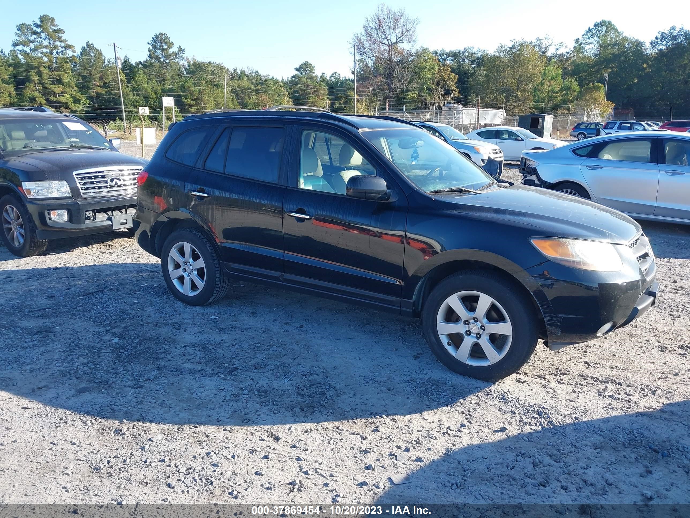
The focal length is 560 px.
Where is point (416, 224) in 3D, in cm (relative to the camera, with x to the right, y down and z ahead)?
(54, -26, 415)

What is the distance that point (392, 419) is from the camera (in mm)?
3584

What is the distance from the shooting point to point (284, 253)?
16.0 ft

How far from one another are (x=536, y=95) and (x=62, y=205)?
205 ft

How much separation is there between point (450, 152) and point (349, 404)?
106 inches

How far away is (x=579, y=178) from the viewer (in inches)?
364

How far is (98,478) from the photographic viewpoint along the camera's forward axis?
3.03 m

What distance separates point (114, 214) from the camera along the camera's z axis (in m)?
7.94

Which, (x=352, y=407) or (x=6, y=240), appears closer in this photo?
(x=352, y=407)

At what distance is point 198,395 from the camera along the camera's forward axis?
390 centimetres

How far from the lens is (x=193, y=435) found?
342 cm

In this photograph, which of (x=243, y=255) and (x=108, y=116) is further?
(x=108, y=116)

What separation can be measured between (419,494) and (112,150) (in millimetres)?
8191

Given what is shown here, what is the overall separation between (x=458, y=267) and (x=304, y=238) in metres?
1.34

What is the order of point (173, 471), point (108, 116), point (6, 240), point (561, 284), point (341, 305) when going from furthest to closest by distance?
point (108, 116) → point (6, 240) → point (341, 305) → point (561, 284) → point (173, 471)

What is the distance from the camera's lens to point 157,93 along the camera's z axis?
1965 inches

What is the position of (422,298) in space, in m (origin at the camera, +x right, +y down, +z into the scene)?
(0.60, 0.31, 4.30)

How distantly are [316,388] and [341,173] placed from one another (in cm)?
176

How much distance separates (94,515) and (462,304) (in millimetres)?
2598

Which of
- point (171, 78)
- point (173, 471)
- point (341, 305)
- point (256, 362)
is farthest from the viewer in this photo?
point (171, 78)

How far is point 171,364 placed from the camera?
4383mm

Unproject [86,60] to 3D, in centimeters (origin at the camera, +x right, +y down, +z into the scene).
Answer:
(-3032, -2331, 6531)
